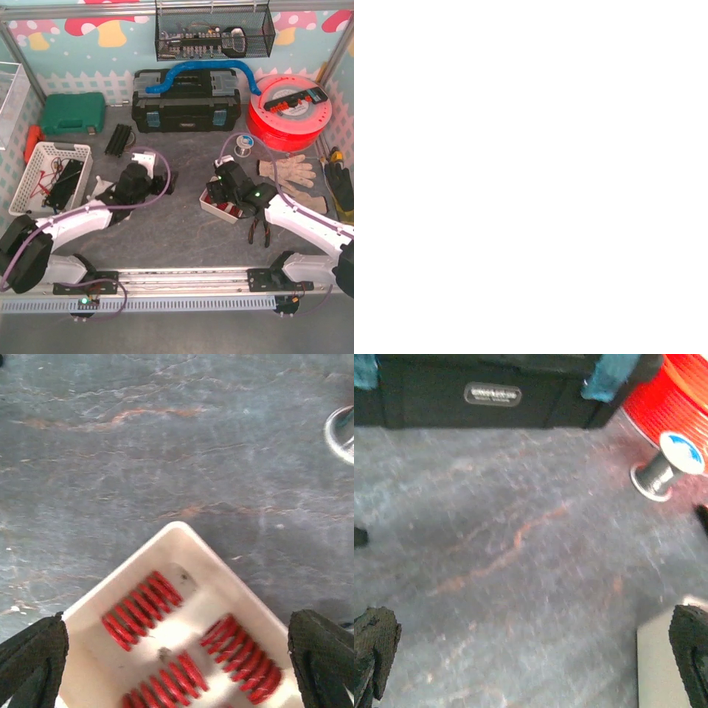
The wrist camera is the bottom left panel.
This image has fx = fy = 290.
depth of point (214,583)
Give it in cm.
=> 19.1 cm.
Point (105,369) and the white tray located at (188,622): which one is nearer to the camera?
=> The white tray located at (188,622).
Kindly provide the distance between the white tray located at (188,622) and point (48,633). Give it in cm.
=> 14.3 cm.
what depth is point (223,611) at
Give it in cm.
=> 21.4 cm.
